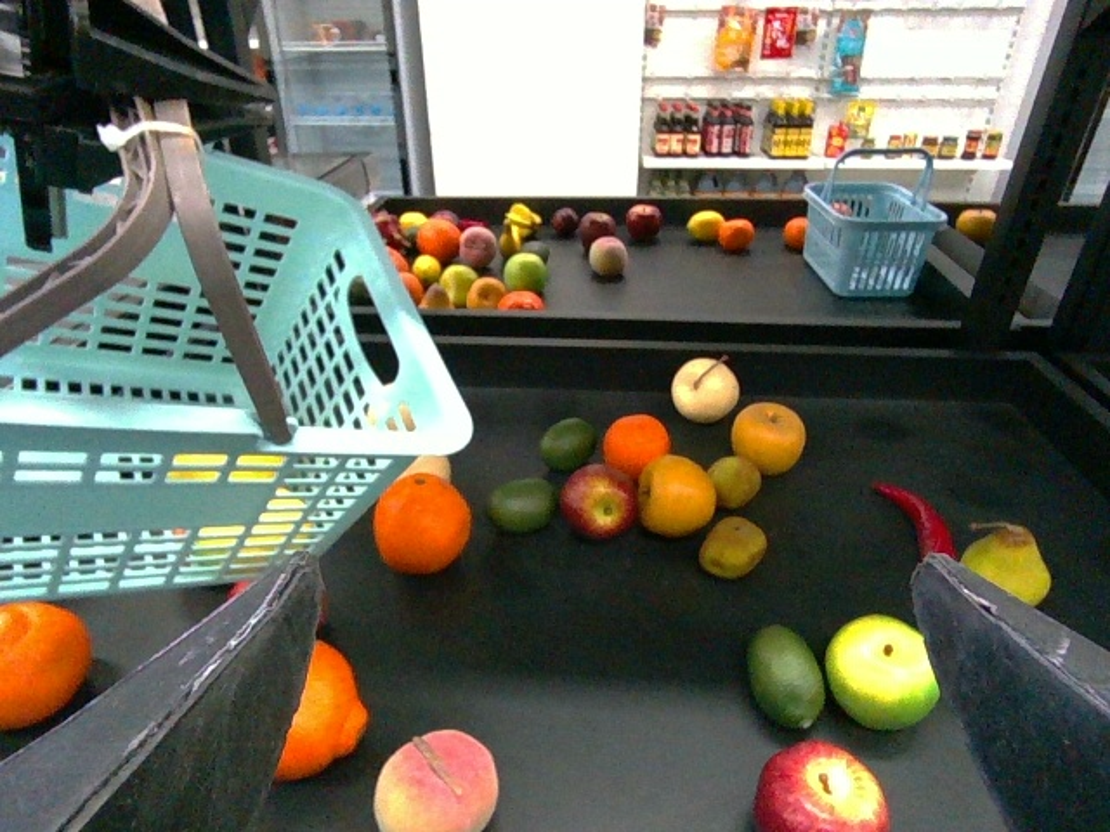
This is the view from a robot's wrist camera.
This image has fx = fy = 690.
**If a scanner read this picture from top to bottom, which of the green fruit near [784, 671] or the lemon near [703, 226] would get scanned first?**
the lemon

**After a left-right mirror of this image, would the green fruit near [784, 671] sit in the left or right half?**
left

**If this were one lens of a stereo pair, which would show the larger disparity between left and right images: the lemon or the green fruit near [784, 671]?**
the green fruit

**In a top-to-bottom list of what's in the photo, would the lemon be placed ahead of the green fruit near [784, 671]?**
yes

